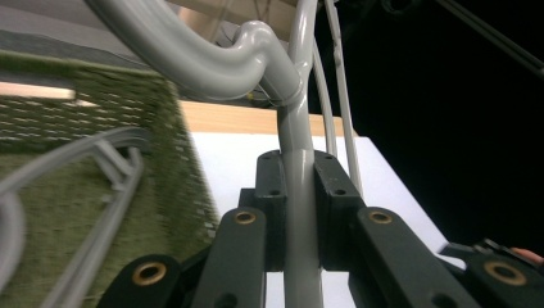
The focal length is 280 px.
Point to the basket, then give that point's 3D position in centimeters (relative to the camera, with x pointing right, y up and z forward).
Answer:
(77, 116), at (-21.6, 4.2, 30.7)

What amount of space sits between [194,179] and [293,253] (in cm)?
19.6

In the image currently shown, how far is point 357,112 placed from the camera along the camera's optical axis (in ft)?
4.677

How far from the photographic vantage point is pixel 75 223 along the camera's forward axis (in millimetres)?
278

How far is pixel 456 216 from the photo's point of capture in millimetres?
1056

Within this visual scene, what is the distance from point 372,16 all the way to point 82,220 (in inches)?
57.89

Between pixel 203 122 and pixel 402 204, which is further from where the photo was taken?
pixel 402 204

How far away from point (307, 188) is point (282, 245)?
0.83 inches

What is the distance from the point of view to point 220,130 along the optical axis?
51.5 centimetres

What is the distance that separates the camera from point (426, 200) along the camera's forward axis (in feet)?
3.741

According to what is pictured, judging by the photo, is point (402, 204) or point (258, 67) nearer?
point (258, 67)

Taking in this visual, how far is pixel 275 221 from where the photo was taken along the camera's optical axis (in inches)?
3.11

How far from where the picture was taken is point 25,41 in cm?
122.8

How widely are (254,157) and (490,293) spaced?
0.445 meters

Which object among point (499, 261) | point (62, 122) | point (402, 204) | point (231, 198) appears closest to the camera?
point (499, 261)

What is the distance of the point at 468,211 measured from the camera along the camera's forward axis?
1027 millimetres

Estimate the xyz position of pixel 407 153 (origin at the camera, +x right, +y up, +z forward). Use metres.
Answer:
(0.591, 0.004, 1.213)

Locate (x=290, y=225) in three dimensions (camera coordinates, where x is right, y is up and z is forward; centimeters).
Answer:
(0.6, -2.2, 8.7)
